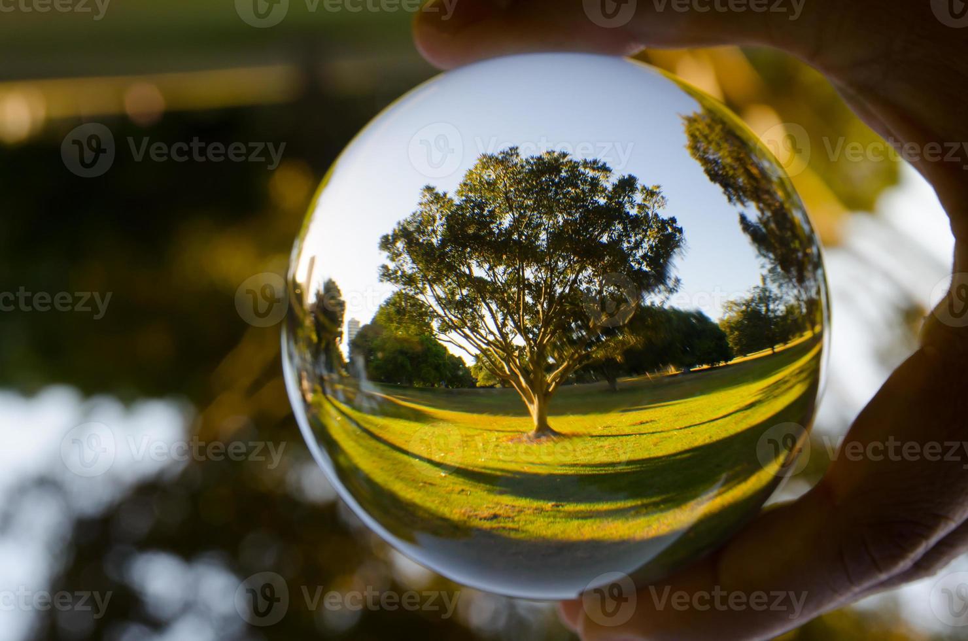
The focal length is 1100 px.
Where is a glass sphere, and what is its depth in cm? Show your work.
Pixel: (554, 326)
Edges: (369, 523), (740, 124)
Apparent size = sqrt((740 - 369)^2 + (523 - 124)^2) = 545 px
Physical size ≈ 7.6 cm
Depth = focal length * physical size / apparent size = 1100 * 7.6 / 545 = 15.3 cm
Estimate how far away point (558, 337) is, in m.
0.14
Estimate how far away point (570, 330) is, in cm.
14.5
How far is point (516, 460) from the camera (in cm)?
14.8
